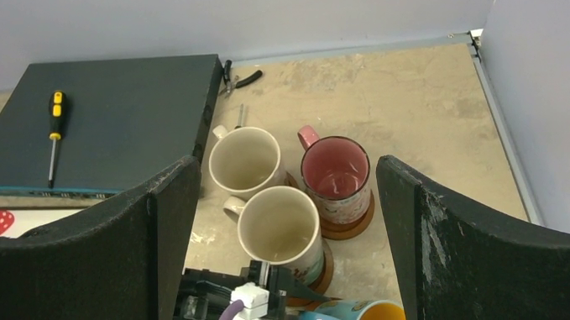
<question>Viewing the camera frame correctly, on which side of the gripper is the purple-lined mug near column 336, row 160, right or left?
A) right B) left</question>
<answer>A)</answer>
<question>Calling sorted(objects, key=lambda o: o.y) on pixel coordinates with y pointing down, which is first, the purple-lined mug near column 336, row 160 or the cream mug near column 279, row 218?
A) the purple-lined mug B) the cream mug</question>
<answer>A)</answer>
